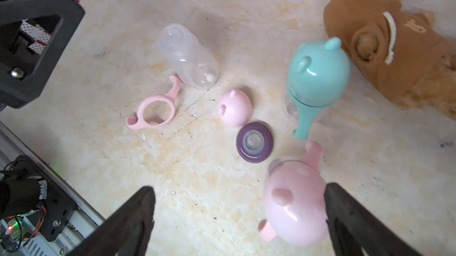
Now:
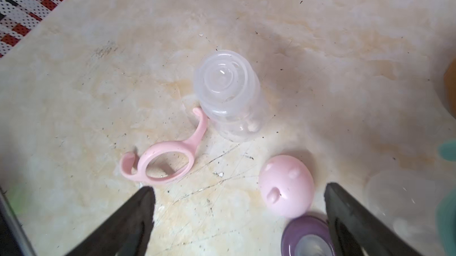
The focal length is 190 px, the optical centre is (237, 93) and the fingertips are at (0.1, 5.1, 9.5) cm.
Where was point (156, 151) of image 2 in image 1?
[147, 101]
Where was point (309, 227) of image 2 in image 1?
[250, 127]
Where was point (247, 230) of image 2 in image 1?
[216, 142]
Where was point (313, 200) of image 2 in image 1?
[254, 114]
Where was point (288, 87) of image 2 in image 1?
[232, 50]
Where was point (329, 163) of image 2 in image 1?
[262, 91]
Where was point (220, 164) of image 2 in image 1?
[193, 109]
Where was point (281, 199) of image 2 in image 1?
[227, 111]
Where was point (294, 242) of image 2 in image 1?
[242, 137]
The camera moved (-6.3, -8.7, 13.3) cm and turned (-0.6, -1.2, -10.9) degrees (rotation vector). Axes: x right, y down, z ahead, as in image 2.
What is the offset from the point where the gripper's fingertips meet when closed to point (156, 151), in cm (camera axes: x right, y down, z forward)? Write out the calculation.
Match in image 1: (147, 101)
Lens distortion: small
With the camera's turn undone = (147, 101) rotated by (0.6, 1.2, 10.9) degrees = (152, 82)
Parallax in y = 82 - 151 = -69 px
Pixels from centre = 82 - 93 = -11 px
Depth = (focal length * move down - pixels from centre * move ahead) / parallax = (190 * (-8.7) - (-11) * 13.3) / (-69) = (-1653 - (-146.3)) / (-69) = -1506.7 / (-69) = 21.8 cm
Right of the camera: about -9.2 cm
Down from the camera: about 6.1 cm
Offset = (right, down, depth) - fingertips = (-9.2, 6.1, 21.8) - (0.1, 5.1, 9.5) = (-9.3, 1.0, 12.3) cm
Between the fingers? no
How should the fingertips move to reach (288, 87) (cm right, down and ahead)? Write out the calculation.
Match in image 1: (232, 50)
Lens distortion: small
With the camera's turn undone = (232, 50) rotated by (0.6, 1.2, 10.9) degrees = (244, 48)
Parallax in x = 244 - 288 = -44 px
Pixels from centre = 244 - 237 = 7 px
Depth = (focal length * move right - pixels from centre * move ahead) / parallax = (190 * (-6.3) - 7 * 13.3) / (-44) = (-1197 - 93.1) / (-44) = -1290.1 / (-44) = 29.3 cm
Right of the camera = (x - centre x) * depth / focal length = (288 - 237) * 29.3 / 190 = 7.9 cm
Down from the camera = (y - centre y) * depth / focal length = (87 - 93) * 29.3 / 190 = -0.9 cm
Offset = (right, down, depth) - fingertips = (7.9, -0.9, 29.3) - (0.1, 5.1, 9.5) = (7.8, -6.0, 19.8) cm
Between the fingers? no
